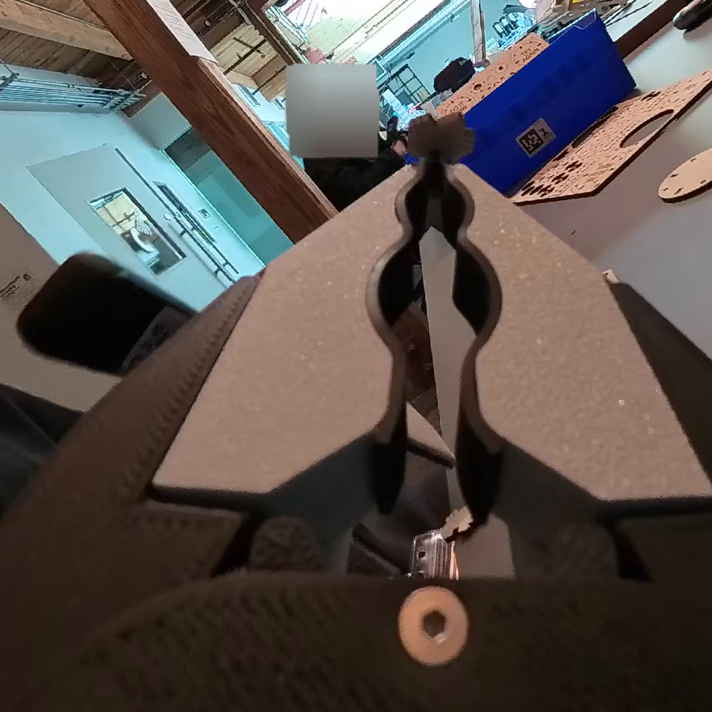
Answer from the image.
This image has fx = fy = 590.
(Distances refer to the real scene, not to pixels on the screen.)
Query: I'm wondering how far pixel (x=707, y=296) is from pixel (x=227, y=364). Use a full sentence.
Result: The real-world distance between pixel (x=227, y=364) and pixel (x=707, y=296) is approximately 220 mm.
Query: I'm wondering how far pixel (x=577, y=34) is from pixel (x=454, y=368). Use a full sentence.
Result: The real-world distance between pixel (x=454, y=368) and pixel (x=577, y=34) is approximately 453 mm.
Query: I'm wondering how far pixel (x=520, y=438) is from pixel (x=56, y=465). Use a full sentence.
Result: The real-world distance between pixel (x=56, y=465) and pixel (x=520, y=438) is approximately 53 mm.
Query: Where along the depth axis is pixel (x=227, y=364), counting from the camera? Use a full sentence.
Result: Relative to the camera, pixel (x=227, y=364) sits at a depth of 85 mm.
